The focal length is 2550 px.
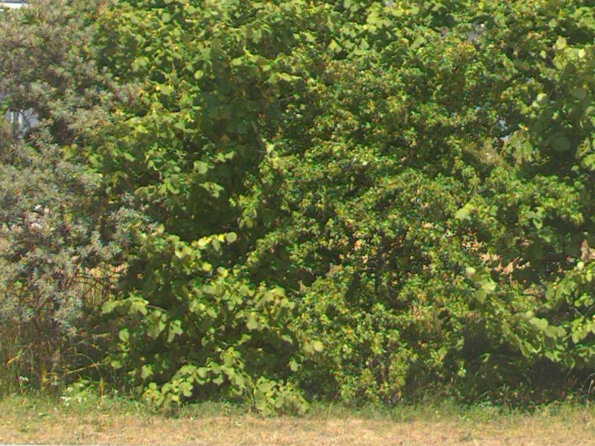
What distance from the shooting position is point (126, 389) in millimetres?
15400

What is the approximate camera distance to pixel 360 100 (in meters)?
14.8

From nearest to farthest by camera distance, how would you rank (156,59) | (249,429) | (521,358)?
1. (249,429)
2. (156,59)
3. (521,358)

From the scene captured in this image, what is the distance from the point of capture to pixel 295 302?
14.6m

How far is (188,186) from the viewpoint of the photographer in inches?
569

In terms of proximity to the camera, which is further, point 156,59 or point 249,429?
point 156,59

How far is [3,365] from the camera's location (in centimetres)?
1582

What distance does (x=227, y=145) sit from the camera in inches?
600

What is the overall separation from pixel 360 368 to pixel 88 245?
1895mm

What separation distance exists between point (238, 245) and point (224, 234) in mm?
635

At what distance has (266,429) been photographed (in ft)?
46.1

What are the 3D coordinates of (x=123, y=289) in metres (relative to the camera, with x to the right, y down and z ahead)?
(-1.19, 0.45, 17.53)

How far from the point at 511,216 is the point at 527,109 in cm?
76

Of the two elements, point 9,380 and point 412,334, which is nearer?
point 412,334

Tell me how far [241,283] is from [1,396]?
1592 mm

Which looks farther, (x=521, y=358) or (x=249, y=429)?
(x=521, y=358)

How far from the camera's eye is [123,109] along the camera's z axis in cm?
1484

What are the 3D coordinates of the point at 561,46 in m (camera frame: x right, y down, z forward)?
(1.51, -1.00, 14.50)

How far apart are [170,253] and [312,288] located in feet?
3.76

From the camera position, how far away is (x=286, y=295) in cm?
1454

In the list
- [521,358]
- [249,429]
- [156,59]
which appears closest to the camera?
[249,429]

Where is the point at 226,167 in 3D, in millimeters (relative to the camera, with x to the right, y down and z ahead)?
(-405, -314, 14456)

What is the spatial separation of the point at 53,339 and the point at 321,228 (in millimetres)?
3092
